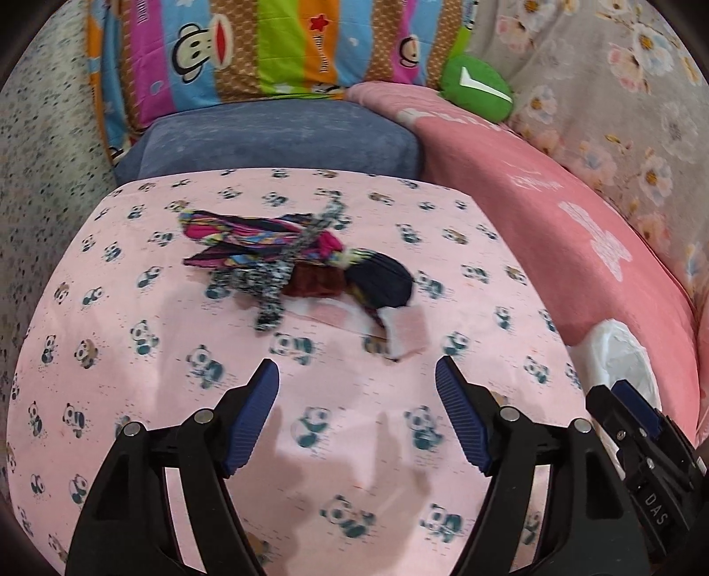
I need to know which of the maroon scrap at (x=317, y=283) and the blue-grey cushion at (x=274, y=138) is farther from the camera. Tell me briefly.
The blue-grey cushion, by depth.
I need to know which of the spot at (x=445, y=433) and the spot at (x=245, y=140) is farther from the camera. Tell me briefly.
The spot at (x=245, y=140), by depth.
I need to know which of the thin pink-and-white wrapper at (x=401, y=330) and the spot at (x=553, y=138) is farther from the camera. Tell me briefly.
The spot at (x=553, y=138), by depth.
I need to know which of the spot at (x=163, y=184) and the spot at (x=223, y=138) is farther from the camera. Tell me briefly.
The spot at (x=223, y=138), by depth.
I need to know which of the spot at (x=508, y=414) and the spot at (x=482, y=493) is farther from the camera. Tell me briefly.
The spot at (x=482, y=493), by depth.
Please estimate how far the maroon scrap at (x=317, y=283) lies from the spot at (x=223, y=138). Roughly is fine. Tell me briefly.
~45 cm
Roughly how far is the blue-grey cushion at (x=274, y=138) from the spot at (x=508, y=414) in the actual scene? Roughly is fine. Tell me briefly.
About 60 cm apart.
